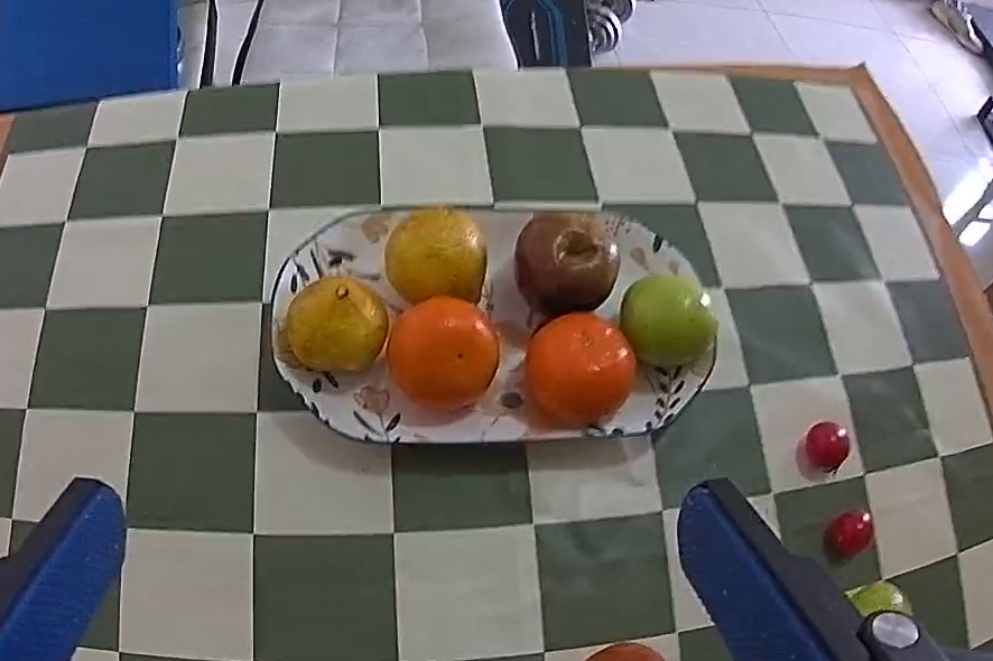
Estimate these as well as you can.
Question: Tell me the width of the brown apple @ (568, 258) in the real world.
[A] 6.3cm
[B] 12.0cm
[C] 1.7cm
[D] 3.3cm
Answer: A

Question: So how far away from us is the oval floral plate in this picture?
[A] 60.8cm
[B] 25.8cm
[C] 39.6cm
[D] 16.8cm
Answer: C

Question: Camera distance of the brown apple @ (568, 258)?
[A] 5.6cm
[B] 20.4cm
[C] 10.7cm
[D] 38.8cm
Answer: D

